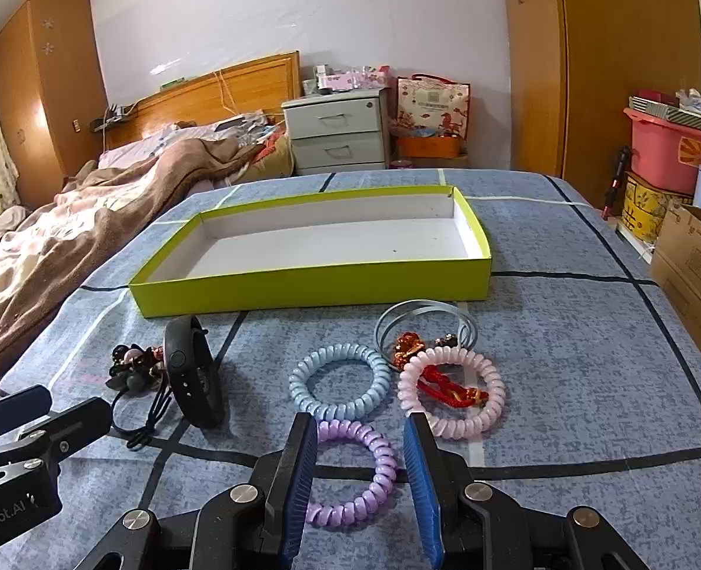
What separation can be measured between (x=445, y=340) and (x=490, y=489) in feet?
0.408

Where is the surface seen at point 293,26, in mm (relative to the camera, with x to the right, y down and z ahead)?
(-303, -1389, 1546)

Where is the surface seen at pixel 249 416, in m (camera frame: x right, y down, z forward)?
(-0.054, 0.068, 0.178)

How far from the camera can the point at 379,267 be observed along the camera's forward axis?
0.750 ft

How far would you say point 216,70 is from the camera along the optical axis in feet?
5.451

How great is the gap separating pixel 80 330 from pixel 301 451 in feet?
0.988

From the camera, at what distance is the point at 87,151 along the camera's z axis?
5.945 ft

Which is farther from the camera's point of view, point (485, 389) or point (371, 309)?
point (371, 309)

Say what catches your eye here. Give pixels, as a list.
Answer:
- pink bin (672, 145)

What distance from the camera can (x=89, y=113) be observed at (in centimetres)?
176.4

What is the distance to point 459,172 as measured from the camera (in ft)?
1.564

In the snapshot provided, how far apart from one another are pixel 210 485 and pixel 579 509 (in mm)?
152

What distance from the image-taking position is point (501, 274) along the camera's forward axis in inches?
10.26

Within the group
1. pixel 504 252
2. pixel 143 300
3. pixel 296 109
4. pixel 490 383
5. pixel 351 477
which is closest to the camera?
pixel 351 477

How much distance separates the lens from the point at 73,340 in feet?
0.854

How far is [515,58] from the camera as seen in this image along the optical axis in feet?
4.275

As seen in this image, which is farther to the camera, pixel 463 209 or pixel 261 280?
pixel 463 209

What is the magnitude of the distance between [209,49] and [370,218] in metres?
2.031
